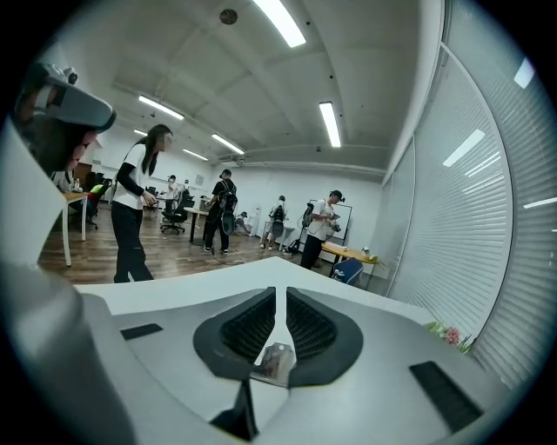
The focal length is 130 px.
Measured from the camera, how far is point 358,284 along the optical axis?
98.30 inches

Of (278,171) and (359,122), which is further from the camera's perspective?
(278,171)

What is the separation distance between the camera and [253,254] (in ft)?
10.416

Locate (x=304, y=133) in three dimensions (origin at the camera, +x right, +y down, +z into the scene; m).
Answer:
(0.714, -2.796, 3.531)

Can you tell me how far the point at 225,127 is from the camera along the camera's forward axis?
3.860m

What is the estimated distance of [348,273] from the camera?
1.057 m

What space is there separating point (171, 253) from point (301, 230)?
10.999 feet

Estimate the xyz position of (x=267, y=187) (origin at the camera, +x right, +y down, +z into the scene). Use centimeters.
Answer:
(-51.4, -146.0, 501.5)

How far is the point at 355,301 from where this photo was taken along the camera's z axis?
0.479 m

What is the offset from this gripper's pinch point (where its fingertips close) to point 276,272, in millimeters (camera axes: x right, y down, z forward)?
(-16, 188, 533)

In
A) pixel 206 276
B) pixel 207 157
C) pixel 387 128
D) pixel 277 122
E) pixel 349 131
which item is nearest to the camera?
pixel 206 276

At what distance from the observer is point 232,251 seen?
9.769 ft

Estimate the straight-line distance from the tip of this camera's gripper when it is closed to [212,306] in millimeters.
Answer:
316

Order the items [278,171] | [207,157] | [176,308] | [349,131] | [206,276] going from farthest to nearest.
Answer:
[207,157]
[278,171]
[349,131]
[206,276]
[176,308]

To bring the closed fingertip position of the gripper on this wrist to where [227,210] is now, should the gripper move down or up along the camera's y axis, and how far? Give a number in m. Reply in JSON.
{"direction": "up", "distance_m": 0.328}

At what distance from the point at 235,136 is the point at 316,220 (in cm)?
466.4

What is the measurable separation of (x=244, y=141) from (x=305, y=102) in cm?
311.8

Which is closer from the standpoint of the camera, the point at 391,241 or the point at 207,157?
the point at 391,241

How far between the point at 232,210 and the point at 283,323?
2.541 metres

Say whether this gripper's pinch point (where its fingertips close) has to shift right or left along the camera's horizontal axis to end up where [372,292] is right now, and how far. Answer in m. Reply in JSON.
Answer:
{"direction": "right", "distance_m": 1.337}

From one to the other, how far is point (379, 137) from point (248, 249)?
14.937 ft

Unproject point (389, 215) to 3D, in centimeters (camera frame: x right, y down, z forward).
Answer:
(183.4, -16.2, 185.7)

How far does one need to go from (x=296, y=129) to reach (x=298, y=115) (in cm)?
59.7

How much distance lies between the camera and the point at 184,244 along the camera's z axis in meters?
2.499

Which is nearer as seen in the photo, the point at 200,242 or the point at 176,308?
the point at 176,308

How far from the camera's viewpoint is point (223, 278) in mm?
457

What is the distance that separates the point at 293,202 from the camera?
14.369 ft
